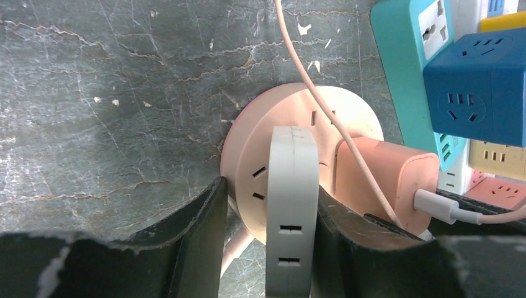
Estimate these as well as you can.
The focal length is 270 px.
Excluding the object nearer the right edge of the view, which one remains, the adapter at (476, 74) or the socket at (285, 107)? The socket
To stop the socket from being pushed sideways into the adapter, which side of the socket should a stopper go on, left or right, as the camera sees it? Right
